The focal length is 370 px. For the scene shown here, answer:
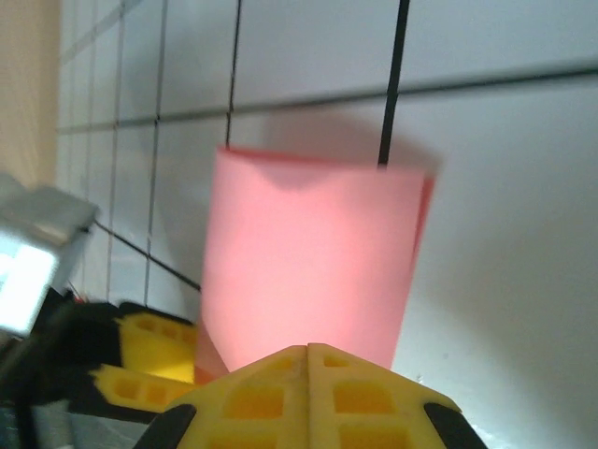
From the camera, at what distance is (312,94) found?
0.480ft

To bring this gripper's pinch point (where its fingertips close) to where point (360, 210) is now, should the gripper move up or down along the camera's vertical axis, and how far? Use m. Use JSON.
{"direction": "up", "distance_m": 0.041}

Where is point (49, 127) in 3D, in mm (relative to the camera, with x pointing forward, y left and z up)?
(604, 411, 166)

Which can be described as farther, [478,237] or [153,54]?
[153,54]

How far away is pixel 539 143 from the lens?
0.09m

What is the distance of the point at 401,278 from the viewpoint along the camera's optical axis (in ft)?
0.38

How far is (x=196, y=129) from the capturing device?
0.22m

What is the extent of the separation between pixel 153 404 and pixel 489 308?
12.5 cm

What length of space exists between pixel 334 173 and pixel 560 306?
7.4 cm

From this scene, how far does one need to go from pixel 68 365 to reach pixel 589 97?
203mm

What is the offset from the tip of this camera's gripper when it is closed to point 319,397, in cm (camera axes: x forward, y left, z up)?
(-2.8, -0.2, 0.4)

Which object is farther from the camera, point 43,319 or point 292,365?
point 43,319

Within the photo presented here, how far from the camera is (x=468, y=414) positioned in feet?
0.33

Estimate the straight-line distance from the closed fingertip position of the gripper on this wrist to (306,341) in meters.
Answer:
0.05

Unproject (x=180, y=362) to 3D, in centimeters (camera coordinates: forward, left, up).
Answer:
(18.2, 5.8, -6.6)

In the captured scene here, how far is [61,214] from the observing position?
12.8cm

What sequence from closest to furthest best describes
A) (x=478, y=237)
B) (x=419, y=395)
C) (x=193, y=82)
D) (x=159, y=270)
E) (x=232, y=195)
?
(x=419, y=395), (x=478, y=237), (x=232, y=195), (x=193, y=82), (x=159, y=270)

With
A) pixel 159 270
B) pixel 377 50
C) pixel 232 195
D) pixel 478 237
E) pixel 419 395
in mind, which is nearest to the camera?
pixel 419 395

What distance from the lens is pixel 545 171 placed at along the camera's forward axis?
0.286ft

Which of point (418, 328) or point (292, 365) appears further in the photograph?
point (418, 328)

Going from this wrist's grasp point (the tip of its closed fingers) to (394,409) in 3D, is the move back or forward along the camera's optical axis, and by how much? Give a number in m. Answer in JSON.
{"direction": "back", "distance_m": 0.030}

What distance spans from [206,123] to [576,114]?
176mm

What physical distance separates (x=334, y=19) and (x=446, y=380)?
129 mm

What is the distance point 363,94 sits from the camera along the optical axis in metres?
0.13

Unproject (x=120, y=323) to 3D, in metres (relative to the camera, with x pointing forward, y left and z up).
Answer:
(0.176, 0.086, -0.045)

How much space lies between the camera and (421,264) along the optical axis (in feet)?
0.36
